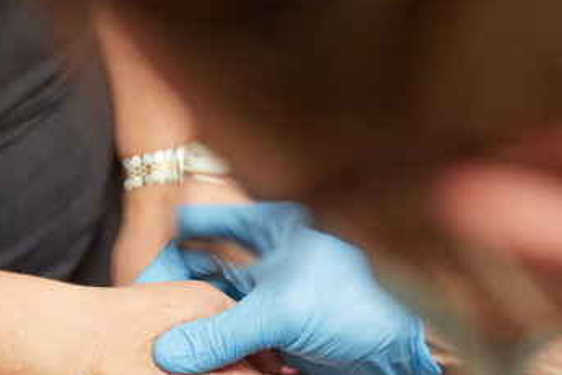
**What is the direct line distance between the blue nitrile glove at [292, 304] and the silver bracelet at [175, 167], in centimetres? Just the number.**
17.3

